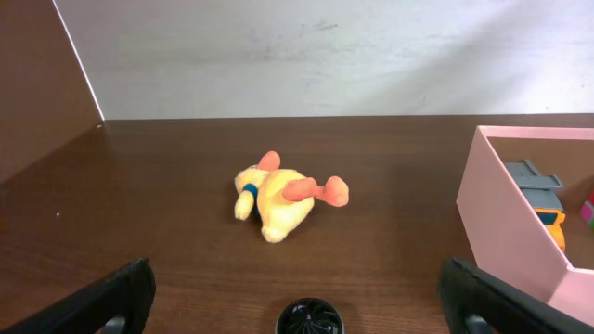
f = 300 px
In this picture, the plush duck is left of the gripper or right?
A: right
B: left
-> B
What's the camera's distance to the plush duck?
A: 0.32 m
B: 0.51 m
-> A
